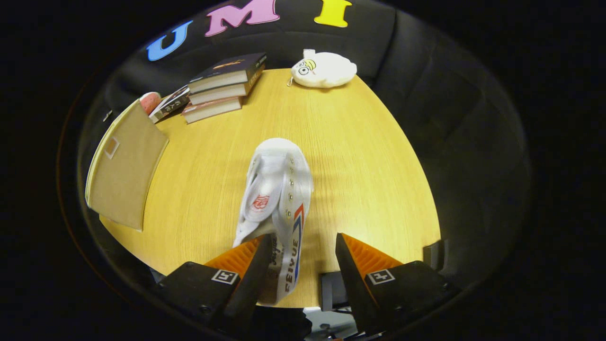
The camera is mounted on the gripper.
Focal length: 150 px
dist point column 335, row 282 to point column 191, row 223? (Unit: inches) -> 9.6
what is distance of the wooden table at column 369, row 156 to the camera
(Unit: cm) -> 26.6
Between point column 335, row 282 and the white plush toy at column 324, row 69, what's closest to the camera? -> point column 335, row 282
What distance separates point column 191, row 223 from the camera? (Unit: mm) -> 193
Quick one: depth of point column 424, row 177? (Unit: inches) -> 9.7
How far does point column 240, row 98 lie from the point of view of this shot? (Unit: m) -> 0.314
